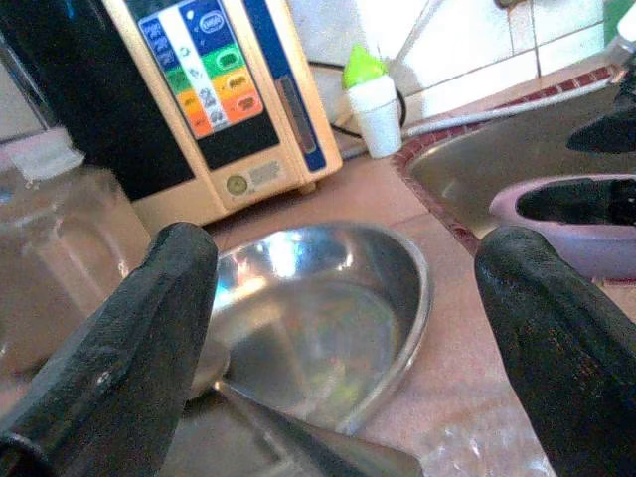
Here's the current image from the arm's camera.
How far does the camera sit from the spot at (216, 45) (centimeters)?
32.4 cm

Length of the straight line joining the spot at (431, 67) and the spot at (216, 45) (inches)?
11.2 in

